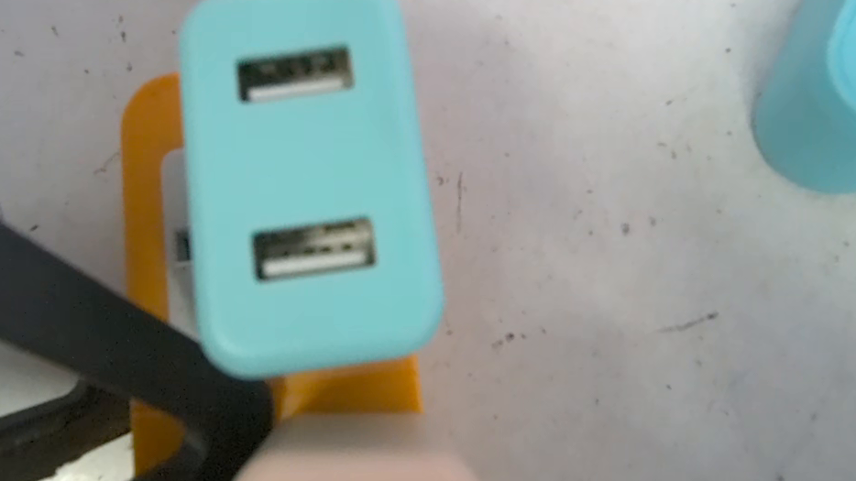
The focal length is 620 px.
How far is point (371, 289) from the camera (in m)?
0.064
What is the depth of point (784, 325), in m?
0.135
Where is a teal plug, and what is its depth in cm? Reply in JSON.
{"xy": [317, 271], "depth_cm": 6.6}
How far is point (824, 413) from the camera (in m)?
0.131
